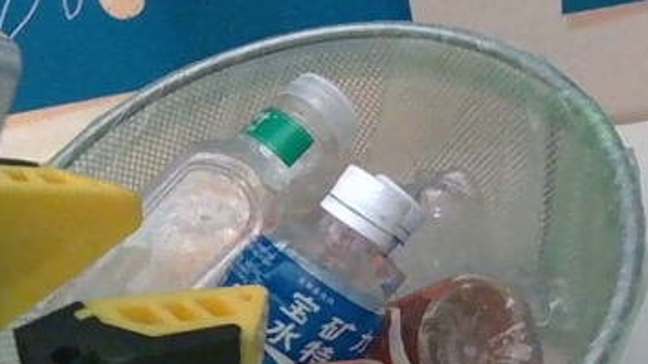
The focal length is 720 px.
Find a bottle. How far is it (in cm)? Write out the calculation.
Position in the image: (320, 267)
Edge pixels: (279, 223), (371, 343)
Size in the image = sqrt((371 - 279)^2 + (343 - 223)^2) = 151 px
Physical size: about 5.7 cm
Distance = focal length * physical size / size in the image = 720 * 5.7 / 151 = 27.2 cm
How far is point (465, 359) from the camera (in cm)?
26.4
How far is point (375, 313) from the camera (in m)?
0.270
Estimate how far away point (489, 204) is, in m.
0.380
